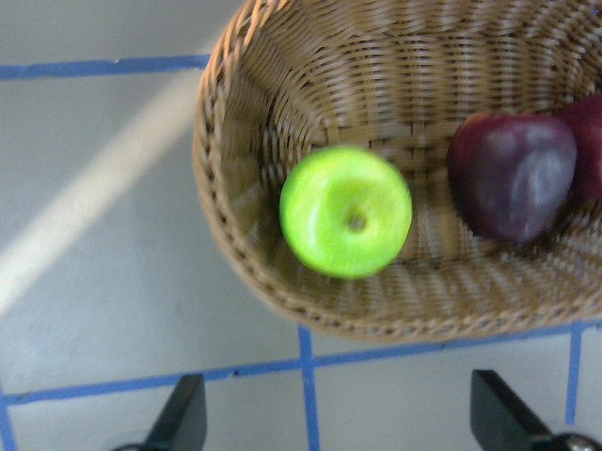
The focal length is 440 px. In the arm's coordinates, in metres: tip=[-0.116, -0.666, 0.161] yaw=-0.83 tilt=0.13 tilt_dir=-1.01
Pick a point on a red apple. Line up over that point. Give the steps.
Red apple: at (511, 163)
Spot straight below the gripper: (299, 296)
Error right in the image ≈ 0.128 m
Error up in the image ≈ 0.077 m
Image right, in the arm's axes = (cos(yaw), sin(yaw)) = (cos(-0.83), sin(-0.83)) = (0.675, -0.738)
Image up, in the arm's axes = (-sin(yaw), cos(yaw)) = (0.738, 0.675)
Move = error right · image right + error up · image up = 0.128 · (0.675, -0.738) + 0.077 · (0.738, 0.675) = (0.143, -0.042) m
New position = tip + move = (-0.116, -0.666) + (0.143, -0.042) = (0.027, -0.708) m
Length of the move = √(0.143² + (-0.042)²) = 0.149 m
Lined up already (within 0.02 m)? 0.149 ≥ 0.02, so no
